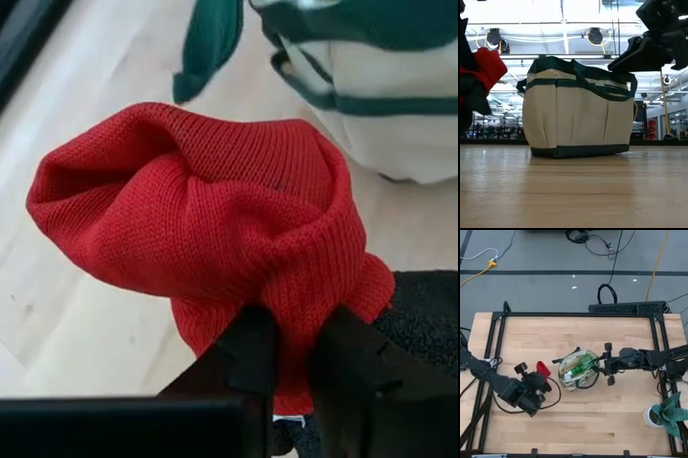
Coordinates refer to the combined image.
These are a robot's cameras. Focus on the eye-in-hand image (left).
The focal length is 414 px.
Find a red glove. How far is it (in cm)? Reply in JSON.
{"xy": [214, 218], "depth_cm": 8.1}
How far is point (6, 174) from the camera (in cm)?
38.5
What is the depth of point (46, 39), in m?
0.418
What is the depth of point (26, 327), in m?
0.323
